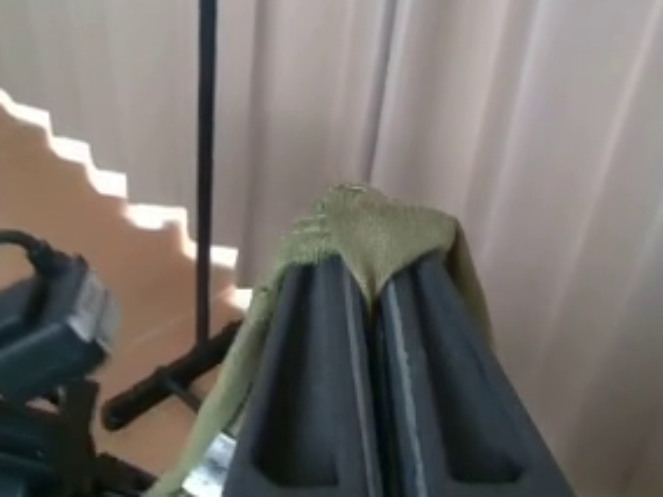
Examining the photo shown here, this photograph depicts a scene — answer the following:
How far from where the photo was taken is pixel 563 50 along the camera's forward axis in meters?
0.821

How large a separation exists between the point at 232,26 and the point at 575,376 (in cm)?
70.7

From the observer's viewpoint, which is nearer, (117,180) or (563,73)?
(563,73)

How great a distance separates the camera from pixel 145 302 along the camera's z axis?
1.415m

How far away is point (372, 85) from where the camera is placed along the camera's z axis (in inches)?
39.40

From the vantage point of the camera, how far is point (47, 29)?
5.211 ft

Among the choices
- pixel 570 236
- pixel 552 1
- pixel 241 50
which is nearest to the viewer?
pixel 552 1

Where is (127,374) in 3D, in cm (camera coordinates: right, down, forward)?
(-34.6, 21.4, 127.3)

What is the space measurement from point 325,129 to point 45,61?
2.669 feet

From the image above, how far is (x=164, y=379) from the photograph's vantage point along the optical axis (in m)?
1.235

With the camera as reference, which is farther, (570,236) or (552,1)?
(570,236)

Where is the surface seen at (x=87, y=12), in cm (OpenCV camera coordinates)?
(-46.6, -44.9, 145.6)

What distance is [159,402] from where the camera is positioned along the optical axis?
1226 millimetres

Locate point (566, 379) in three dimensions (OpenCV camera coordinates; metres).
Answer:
(0.309, 0.173, 1.009)

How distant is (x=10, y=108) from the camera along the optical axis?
6.258 feet

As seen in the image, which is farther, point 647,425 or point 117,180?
point 117,180

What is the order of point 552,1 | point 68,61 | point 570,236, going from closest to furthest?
point 552,1
point 570,236
point 68,61

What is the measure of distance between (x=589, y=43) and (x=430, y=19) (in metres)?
0.183

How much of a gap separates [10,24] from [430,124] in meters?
1.162

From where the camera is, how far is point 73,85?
162.3 centimetres

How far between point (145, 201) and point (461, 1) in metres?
0.928

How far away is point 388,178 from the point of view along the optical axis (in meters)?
1.036

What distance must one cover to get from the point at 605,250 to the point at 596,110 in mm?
163
